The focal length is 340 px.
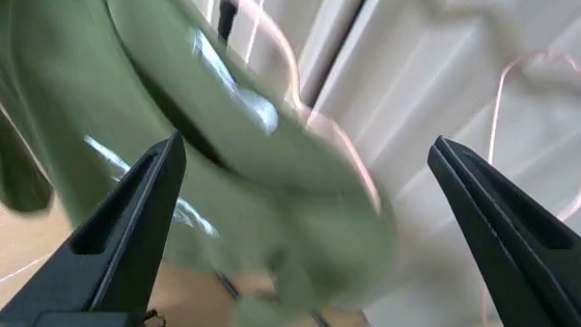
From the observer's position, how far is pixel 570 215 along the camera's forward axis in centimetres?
57.1

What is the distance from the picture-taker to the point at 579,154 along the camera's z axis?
0.53 m

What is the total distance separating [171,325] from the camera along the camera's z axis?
99.1 cm

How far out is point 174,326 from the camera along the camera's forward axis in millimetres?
988

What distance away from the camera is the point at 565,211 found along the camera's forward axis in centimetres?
57.5
